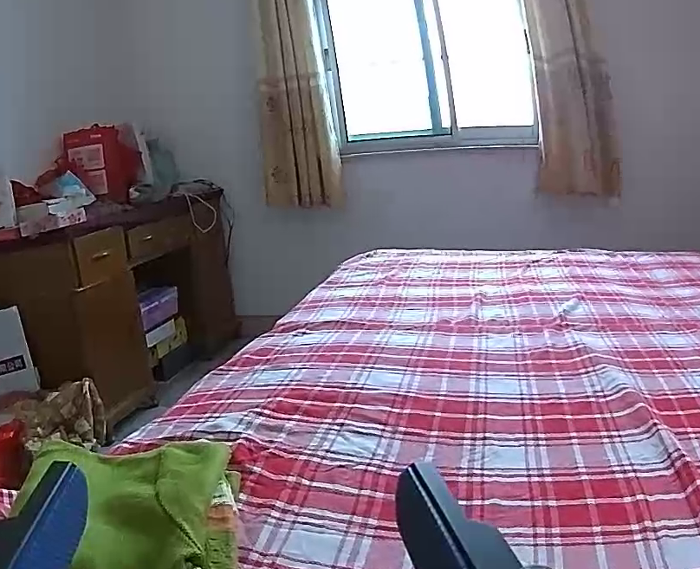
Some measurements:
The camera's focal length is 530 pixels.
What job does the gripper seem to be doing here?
It seems to be handling or tidying cloth on a bed, though nothing is clearly being gripped yet.

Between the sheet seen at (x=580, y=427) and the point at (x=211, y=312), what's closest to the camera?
sheet seen at (x=580, y=427)

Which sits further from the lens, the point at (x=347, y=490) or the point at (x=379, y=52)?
point at (x=379, y=52)

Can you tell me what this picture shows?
It shows a bedroom with a plaid-covered bed, a folded green cloth, a cluttered wooden desk and a curtained window, with two gripper fingers at the bottom edge.

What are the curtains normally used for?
They are used to block light and give privacy at a window.

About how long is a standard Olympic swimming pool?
An Olympic swimming pool is 50 metres long.

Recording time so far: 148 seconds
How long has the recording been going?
148 seconds

